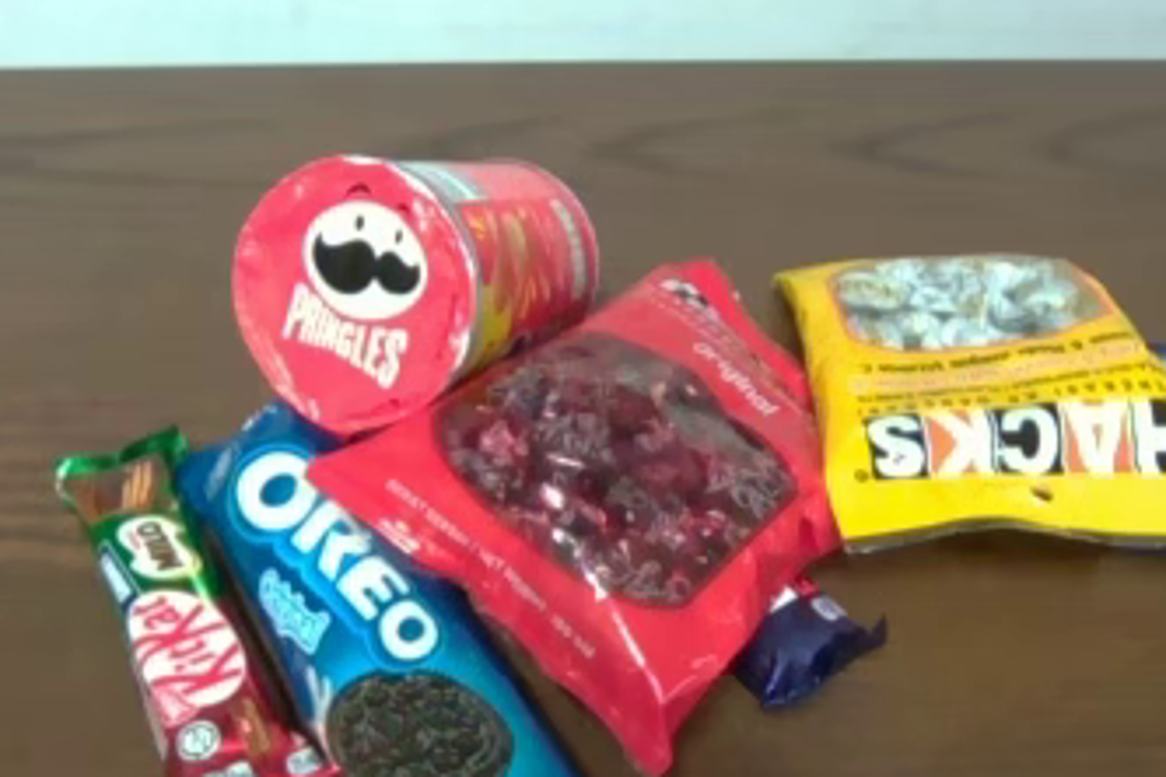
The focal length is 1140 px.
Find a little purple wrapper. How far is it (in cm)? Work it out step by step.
Location: (807, 642)
Endpoints: (747, 685), (845, 612)
Size in the image = √((845 - 747)² + (685 - 612)²) = 122 px
True size ≈ 3.2 cm
Distance from the camera = focal length × true size / size in the image = 1140 × 3.2 / 122 = 29.9 cm
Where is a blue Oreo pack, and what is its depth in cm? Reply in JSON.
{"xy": [393, 712], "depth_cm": 23.2}
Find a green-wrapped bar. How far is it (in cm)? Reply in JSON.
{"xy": [124, 519], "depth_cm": 29.7}
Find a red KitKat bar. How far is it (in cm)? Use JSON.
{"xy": [194, 677], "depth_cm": 26.2}
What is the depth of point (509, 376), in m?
0.295
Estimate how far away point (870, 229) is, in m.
0.466
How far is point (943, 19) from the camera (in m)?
0.600
